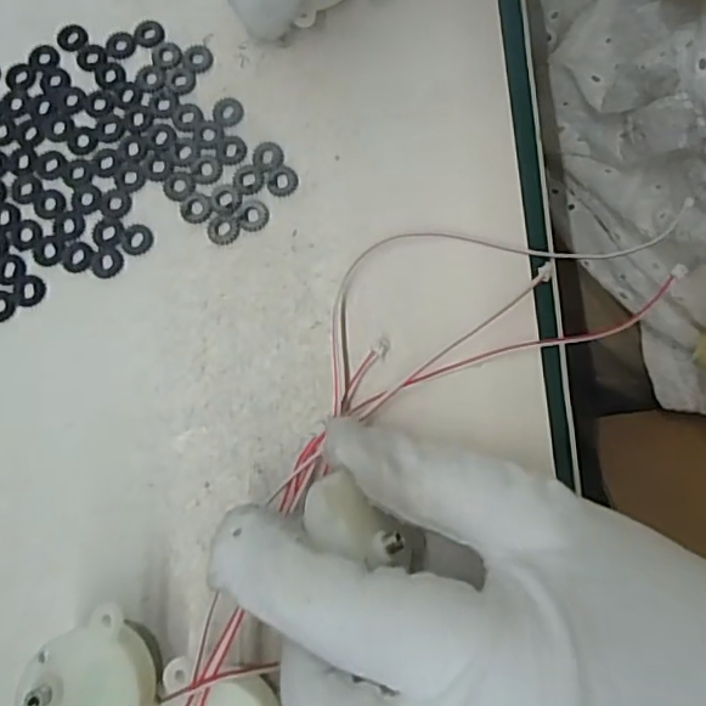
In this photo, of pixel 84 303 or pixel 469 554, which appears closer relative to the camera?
pixel 469 554

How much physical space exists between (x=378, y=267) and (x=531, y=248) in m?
0.051

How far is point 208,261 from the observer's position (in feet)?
0.753

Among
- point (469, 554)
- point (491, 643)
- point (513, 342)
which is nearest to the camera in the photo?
point (491, 643)

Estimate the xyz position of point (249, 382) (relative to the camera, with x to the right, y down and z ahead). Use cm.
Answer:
(-3.2, 0.6, 22.7)

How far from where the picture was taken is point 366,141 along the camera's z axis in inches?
8.96

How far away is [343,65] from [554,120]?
0.168m

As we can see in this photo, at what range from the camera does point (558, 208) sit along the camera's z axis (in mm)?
363

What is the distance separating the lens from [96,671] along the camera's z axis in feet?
0.666

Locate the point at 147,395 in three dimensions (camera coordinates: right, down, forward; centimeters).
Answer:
(-6.4, 1.0, 22.9)

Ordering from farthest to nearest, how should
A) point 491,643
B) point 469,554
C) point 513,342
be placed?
point 513,342 → point 469,554 → point 491,643

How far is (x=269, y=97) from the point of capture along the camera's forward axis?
0.754ft

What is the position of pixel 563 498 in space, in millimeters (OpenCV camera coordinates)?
(57, 36, 197)

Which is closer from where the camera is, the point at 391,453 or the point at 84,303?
the point at 391,453

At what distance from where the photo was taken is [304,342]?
0.225 meters

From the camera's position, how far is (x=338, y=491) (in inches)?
7.60

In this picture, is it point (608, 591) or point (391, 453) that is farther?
point (391, 453)

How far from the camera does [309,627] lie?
0.176 m

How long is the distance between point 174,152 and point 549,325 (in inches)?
5.45

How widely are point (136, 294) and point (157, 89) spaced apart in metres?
0.073

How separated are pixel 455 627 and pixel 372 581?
0.069 feet

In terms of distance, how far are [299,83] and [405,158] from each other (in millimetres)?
46

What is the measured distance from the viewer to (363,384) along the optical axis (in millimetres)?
221
